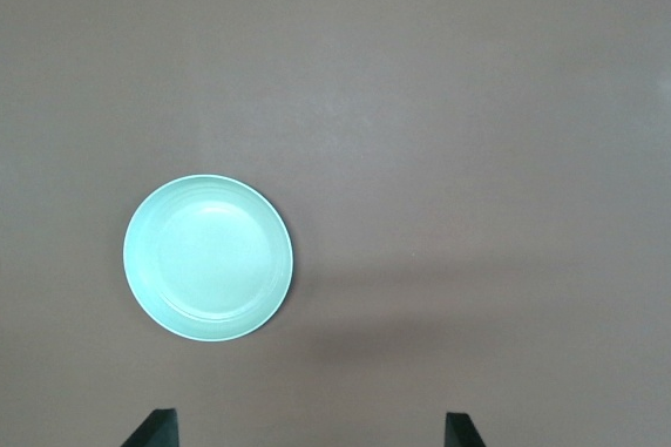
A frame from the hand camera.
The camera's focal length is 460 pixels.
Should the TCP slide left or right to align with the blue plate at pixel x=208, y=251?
left

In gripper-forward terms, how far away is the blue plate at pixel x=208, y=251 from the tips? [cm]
39.1 centimetres

